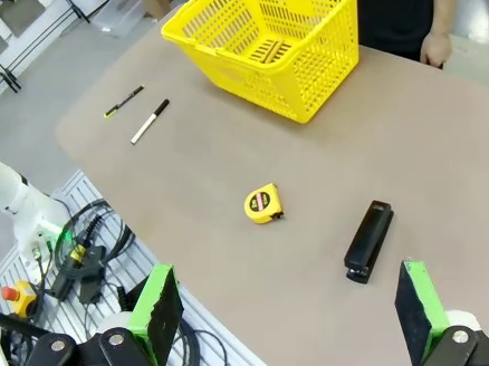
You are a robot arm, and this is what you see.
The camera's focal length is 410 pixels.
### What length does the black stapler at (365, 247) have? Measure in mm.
It's about 119mm long.

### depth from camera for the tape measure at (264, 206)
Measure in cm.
Roughly 65.8cm.

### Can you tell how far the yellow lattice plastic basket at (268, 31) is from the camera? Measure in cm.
The depth is 94.7cm.

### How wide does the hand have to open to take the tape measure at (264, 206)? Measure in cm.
About 5.9cm, judging by the image.

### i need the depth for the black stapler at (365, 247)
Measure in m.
Approximately 0.544m.

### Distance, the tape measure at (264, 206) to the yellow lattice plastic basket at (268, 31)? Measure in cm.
About 47.2cm apart.

